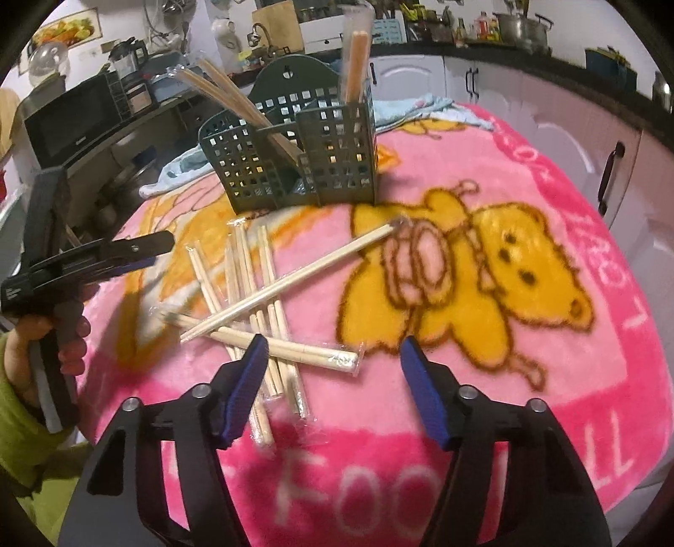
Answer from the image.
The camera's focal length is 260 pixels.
Question: Need depth of the spot at pixel (276, 292) from the camera. Use centimeters. Just the number.
Answer: 18.5

Question: The spot at pixel (516, 195) is how far from the camera in centimeters? Just the number.
Answer: 22.1

Question: What is the distance between the camera and the spot at pixel (249, 258) in centimeters? Just the number.
Answer: 22.8

Question: What distance is the spot at pixel (459, 115) from the camera at in centimeters? Just the number.
Answer: 40.6

